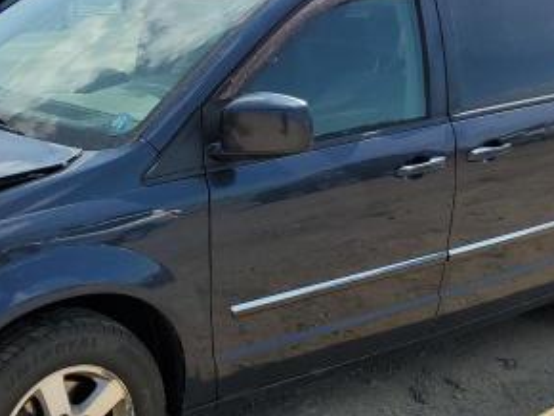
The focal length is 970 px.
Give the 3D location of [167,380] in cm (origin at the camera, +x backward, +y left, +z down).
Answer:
(-317, 36, 57)

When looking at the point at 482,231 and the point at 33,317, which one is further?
the point at 482,231

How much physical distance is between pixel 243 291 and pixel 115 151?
2.09 ft

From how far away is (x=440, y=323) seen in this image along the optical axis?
396cm

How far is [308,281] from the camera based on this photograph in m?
3.35

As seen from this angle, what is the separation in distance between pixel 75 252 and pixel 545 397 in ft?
7.79

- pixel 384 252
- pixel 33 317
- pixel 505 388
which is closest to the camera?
pixel 33 317

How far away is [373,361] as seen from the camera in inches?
165

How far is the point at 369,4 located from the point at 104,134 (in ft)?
3.77

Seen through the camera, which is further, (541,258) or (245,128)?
(541,258)

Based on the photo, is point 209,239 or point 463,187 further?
point 463,187

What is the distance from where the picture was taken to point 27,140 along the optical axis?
3014mm

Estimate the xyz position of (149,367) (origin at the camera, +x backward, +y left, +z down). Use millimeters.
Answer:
(-2957, 393, 495)

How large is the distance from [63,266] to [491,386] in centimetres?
229

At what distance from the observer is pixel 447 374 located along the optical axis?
171 inches

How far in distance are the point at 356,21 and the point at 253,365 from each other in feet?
4.19

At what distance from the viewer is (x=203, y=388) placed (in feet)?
10.4

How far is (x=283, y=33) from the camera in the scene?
3.27 metres

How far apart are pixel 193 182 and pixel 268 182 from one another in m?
0.28

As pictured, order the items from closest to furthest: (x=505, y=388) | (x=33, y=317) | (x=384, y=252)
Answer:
(x=33, y=317) → (x=384, y=252) → (x=505, y=388)

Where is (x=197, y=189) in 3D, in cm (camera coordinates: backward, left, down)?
(-300, 25, -6)

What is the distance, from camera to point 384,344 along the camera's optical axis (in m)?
3.76

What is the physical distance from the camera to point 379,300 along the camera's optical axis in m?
3.64
